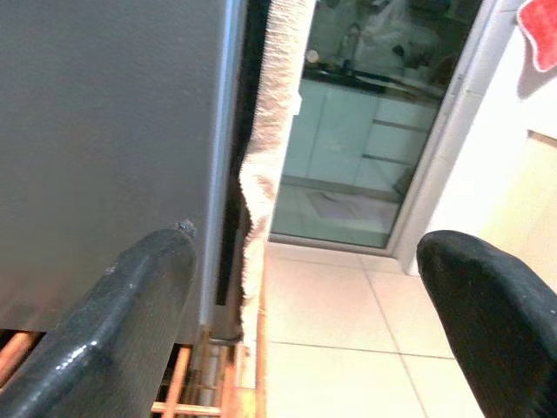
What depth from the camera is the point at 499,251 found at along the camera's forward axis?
7.8 cm

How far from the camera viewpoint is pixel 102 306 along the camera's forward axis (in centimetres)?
6.1

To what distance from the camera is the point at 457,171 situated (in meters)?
1.157

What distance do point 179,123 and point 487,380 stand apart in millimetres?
199

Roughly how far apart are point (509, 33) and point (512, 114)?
0.751ft

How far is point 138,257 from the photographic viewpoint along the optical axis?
74 mm

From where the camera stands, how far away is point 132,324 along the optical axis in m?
0.063

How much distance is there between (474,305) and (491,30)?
4.034 feet

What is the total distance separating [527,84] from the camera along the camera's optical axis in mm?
1024

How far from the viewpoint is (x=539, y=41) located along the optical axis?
3.114ft

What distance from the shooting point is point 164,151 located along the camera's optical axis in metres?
0.222

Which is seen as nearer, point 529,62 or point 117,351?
point 117,351

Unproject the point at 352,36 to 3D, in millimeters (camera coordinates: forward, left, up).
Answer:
(1064, -207, 532)

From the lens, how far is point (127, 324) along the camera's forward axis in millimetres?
62

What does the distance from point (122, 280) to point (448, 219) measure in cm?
132.9

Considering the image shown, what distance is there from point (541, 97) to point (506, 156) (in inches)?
7.41

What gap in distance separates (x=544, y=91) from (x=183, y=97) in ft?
3.924

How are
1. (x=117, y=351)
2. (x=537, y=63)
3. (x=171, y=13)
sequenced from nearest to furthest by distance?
(x=117, y=351) < (x=171, y=13) < (x=537, y=63)

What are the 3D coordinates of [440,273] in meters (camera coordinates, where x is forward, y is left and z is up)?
(0.087, -0.039, -0.016)

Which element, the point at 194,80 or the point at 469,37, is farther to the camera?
the point at 469,37

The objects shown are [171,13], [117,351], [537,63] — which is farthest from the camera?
[537,63]

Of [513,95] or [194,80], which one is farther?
[513,95]

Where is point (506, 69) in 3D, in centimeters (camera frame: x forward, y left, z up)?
(100.9, -64.0, 41.0)
